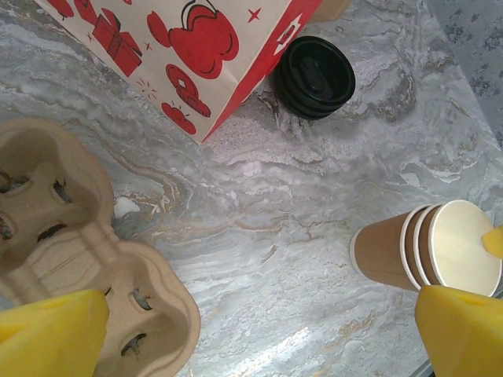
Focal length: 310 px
Q: From the camera's view, the black lid is not on which side of the brown pulp cup carrier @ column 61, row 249: left or right?
A: Left
Q: Viewing this image upside down (turned, not mirrored), which side of the brown pulp cup carrier is the black lid on, left or right?
A: Left
Q: Suppose a laser rangefinder on the camera measures both. Which reflection returns later, the brown pulp cup carrier or the black lid?
A: The black lid
Q: A caption banner slides in from one edge of the photo. From which edge, bottom or top, must it come to cover the brown pulp cup carrier before the black lid?
A: Bottom
Q: If this photo were converted to a disparity image with closer points shown lighter, which would be lighter, the black lid or the brown pulp cup carrier?
A: The brown pulp cup carrier
